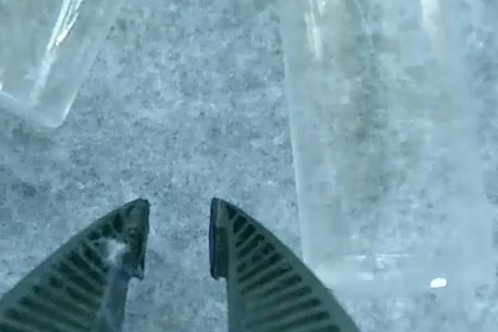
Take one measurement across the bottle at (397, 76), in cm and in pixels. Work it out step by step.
Physical size ≈ 5.3 cm
Edges: (286, 87), (463, 70)
Apparent size = √((463 − 286)² + (87 − 70)²) = 178 px
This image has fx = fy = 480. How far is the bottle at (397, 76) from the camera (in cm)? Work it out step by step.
Depth = focal length × physical size / apparent size = 480 × 5.3 / 178 = 14.3 cm
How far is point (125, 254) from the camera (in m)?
0.102
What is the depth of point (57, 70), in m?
0.135
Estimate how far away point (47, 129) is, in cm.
13.3
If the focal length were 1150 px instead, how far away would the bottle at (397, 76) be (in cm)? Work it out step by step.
Depth = focal length × physical size / apparent size = 1150 × 5.3 / 178 = 34.2 cm
